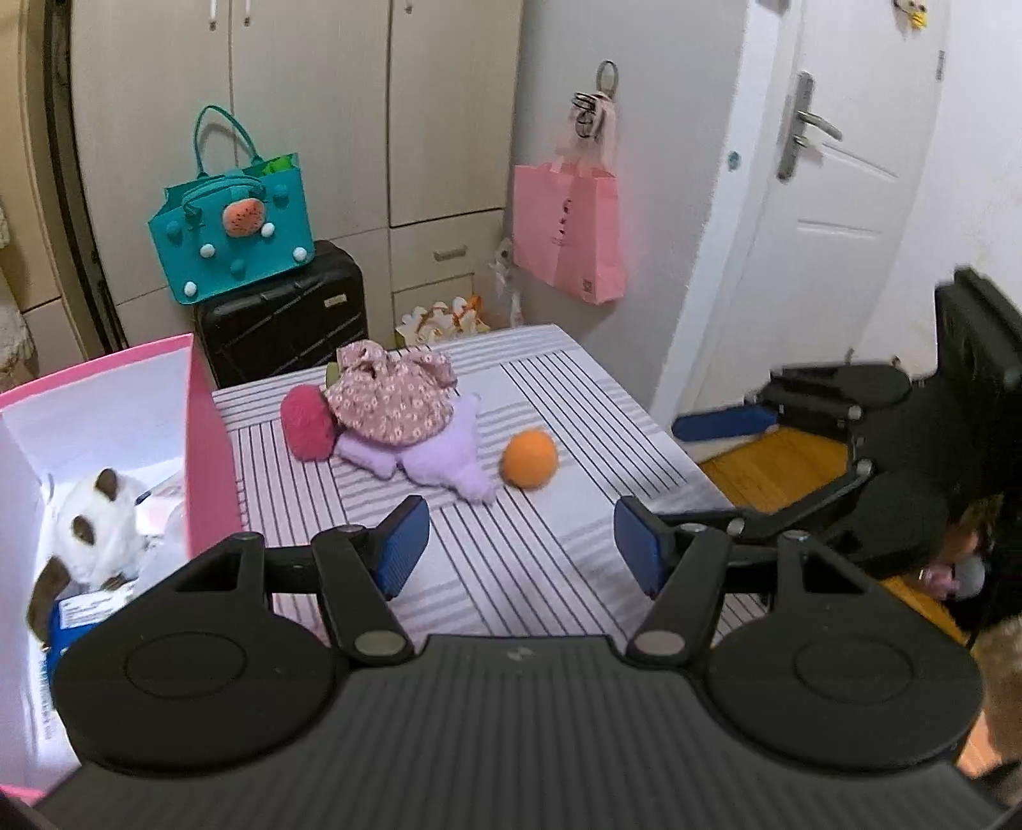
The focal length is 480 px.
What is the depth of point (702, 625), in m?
0.063
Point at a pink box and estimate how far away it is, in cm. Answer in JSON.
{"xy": [140, 413], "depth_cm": 27.7}
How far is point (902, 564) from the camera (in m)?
0.120
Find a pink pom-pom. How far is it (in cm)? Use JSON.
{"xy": [306, 419], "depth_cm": 31.9}
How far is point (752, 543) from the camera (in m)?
0.163
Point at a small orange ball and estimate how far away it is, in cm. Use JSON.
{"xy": [530, 462], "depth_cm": 33.1}
